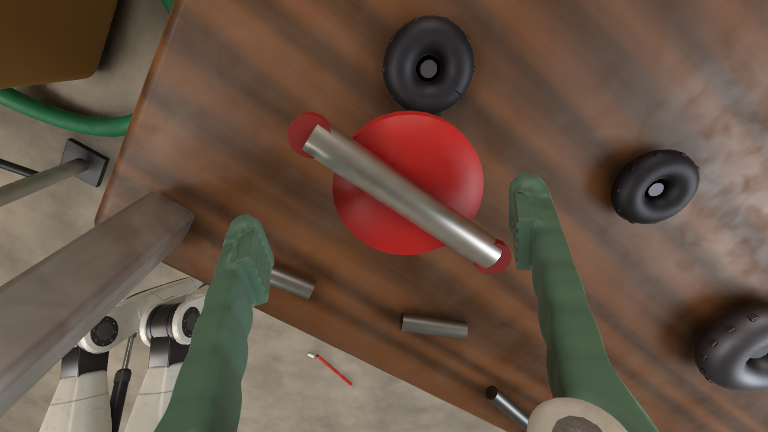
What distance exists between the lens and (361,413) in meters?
1.706

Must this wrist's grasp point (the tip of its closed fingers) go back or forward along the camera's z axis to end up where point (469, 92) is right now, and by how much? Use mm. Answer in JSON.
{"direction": "forward", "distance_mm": 94}

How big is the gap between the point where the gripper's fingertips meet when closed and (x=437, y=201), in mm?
32

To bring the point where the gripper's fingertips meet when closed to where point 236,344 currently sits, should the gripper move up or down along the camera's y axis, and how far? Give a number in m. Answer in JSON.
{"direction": "down", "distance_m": 0.040}

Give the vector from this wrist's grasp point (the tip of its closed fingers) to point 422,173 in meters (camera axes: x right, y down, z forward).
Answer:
(0.020, -0.025, 0.004)

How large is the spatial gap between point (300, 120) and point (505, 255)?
136 millimetres

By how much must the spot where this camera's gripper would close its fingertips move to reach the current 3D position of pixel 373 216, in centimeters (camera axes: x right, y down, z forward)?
(-0.7, -0.2, 1.7)

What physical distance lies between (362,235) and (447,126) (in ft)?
0.262

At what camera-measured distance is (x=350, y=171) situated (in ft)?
0.558

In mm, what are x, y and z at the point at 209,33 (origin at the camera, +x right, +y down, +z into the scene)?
(-131, -137, 252)

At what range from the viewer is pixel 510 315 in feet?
1.241

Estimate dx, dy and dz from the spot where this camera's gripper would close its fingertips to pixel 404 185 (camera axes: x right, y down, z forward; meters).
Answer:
(0.010, -0.019, 0.000)

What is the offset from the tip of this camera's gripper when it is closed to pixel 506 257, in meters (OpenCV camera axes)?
(0.071, 0.022, 0.021)

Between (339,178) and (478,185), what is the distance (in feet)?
0.259

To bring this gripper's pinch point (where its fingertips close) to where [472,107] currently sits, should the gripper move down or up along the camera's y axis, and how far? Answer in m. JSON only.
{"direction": "up", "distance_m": 0.091}

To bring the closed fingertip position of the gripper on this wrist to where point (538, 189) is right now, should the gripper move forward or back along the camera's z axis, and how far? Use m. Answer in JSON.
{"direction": "back", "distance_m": 0.027}

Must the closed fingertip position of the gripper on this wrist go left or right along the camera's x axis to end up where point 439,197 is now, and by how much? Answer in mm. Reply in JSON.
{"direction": "right", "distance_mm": 30}

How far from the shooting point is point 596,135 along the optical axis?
286mm

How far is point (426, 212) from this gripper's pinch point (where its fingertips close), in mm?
23

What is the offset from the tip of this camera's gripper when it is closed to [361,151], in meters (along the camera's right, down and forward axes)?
(-0.012, -0.035, -0.007)
